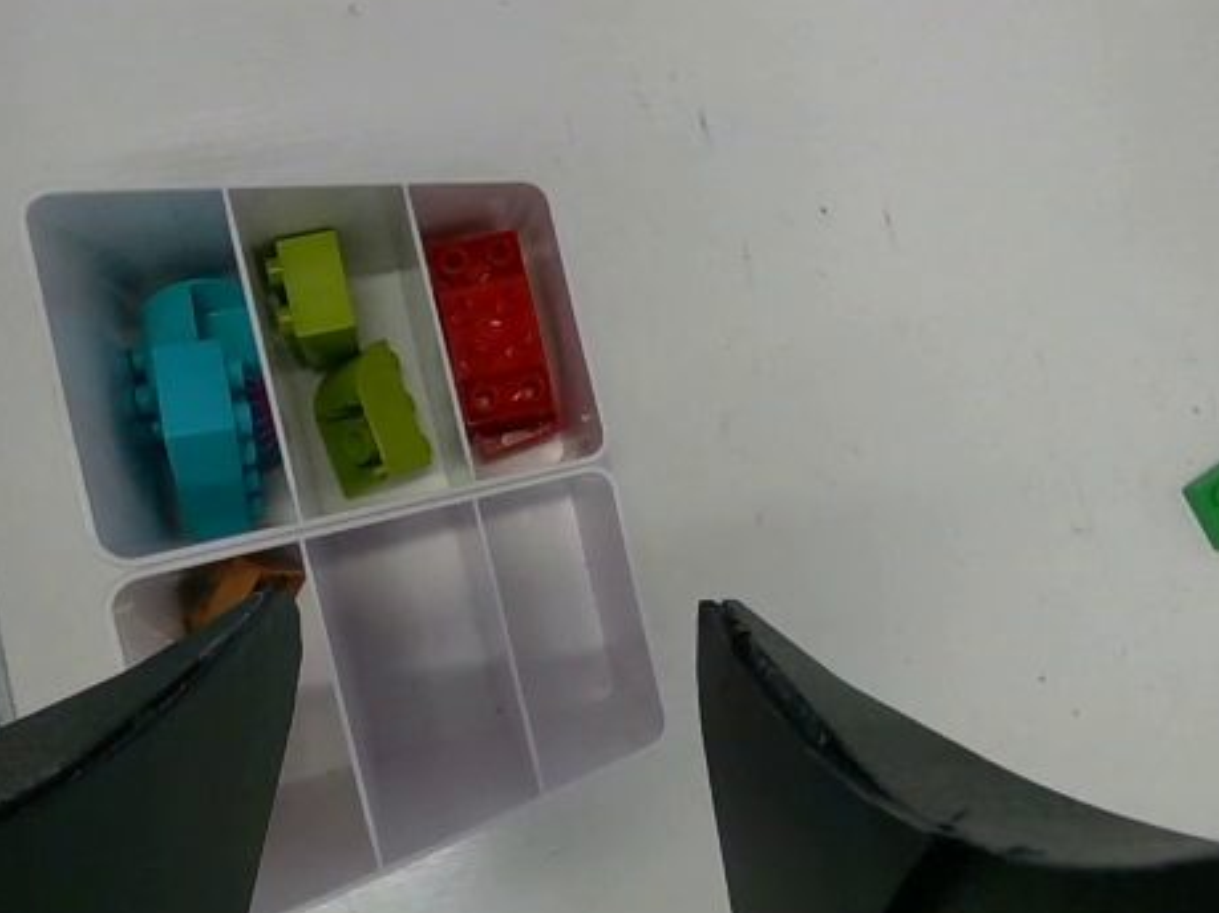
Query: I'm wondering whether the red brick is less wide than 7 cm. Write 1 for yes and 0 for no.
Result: 1
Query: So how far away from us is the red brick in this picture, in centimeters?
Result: 35.4
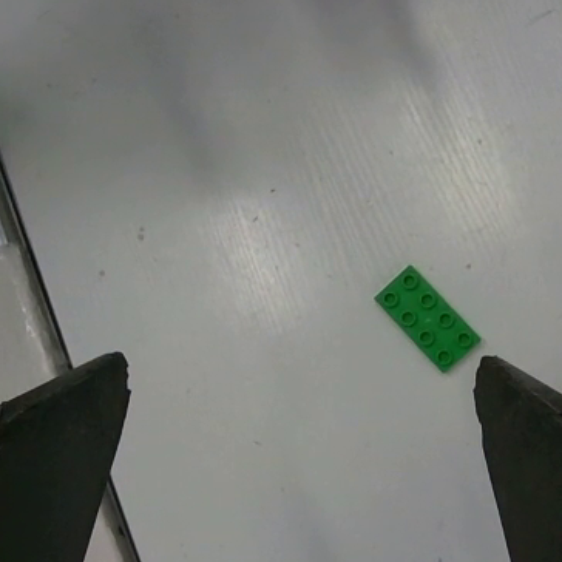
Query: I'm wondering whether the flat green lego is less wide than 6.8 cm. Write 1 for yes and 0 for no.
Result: 1
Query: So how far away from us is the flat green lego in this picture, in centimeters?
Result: 37.5
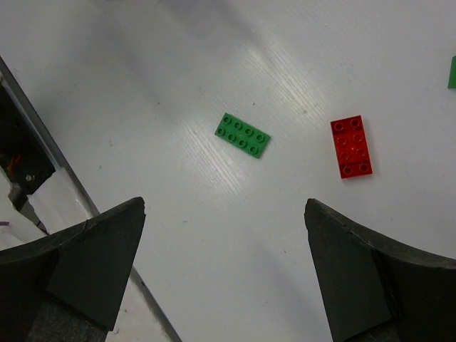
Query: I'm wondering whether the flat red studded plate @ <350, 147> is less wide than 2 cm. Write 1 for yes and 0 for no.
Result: 0
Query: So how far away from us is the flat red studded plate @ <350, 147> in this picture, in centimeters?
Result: 29.7
